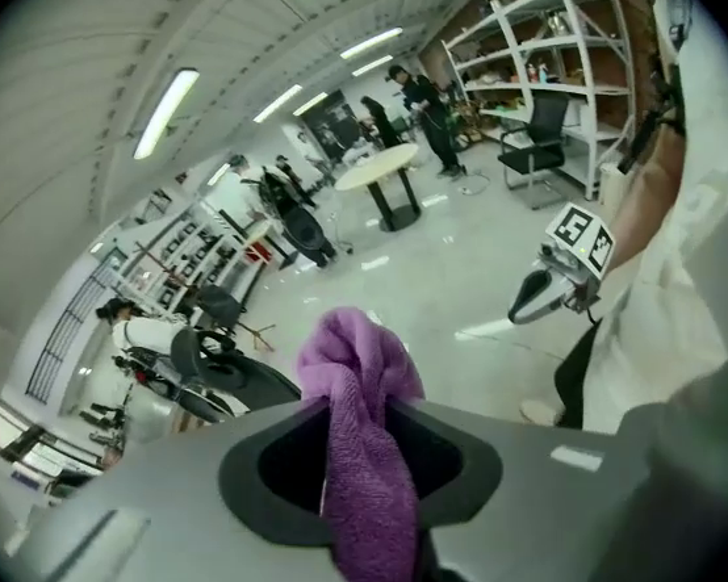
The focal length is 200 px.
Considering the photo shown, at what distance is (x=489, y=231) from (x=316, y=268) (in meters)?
2.092

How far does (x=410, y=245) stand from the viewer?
2.034 metres

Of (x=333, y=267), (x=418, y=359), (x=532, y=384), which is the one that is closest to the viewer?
(x=532, y=384)

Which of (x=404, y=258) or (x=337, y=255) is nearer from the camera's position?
(x=404, y=258)

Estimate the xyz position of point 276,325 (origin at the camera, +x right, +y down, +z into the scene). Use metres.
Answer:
(-1.065, 0.414, 2.270)

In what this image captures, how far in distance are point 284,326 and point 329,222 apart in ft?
7.142

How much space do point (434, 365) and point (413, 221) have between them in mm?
1696

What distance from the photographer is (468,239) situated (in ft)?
5.556

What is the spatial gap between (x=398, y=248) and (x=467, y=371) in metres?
1.397

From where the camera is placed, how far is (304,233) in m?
2.198

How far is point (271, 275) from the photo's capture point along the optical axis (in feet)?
10.891

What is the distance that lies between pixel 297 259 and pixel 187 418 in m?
2.931

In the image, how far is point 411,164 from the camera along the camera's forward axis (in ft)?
11.434

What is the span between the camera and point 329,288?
87.48 inches

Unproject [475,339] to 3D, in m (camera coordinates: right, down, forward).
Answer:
(0.706, 0.303, 1.151)

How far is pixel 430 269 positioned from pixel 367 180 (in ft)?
3.305

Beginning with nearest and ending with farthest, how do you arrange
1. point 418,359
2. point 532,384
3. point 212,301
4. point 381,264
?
point 532,384
point 418,359
point 212,301
point 381,264

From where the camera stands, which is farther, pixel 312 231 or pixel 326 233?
pixel 326 233

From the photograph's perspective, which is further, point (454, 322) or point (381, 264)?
point (381, 264)

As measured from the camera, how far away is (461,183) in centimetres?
234.2

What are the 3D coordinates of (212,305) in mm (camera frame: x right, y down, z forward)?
(-1362, 120, 1510)

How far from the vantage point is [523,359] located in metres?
0.929

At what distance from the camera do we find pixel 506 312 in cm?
114.6
